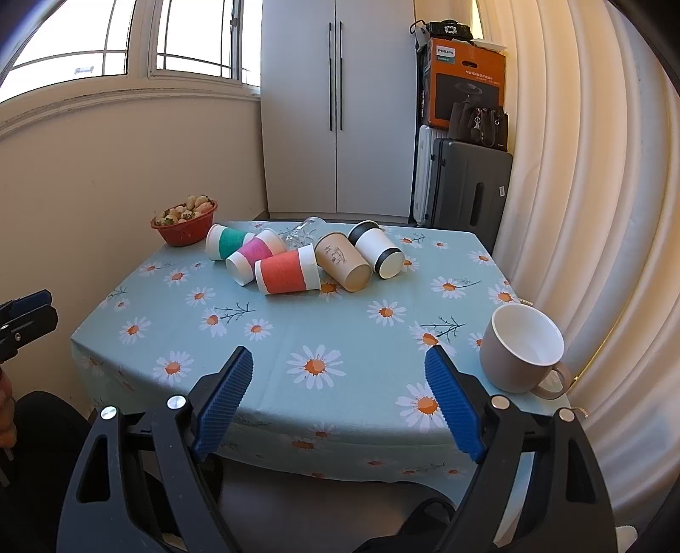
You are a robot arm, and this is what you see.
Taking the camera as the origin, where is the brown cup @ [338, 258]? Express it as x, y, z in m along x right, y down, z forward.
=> (0.003, -0.036, 0.393)
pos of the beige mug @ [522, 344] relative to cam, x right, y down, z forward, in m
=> (0.236, 0.079, 0.262)
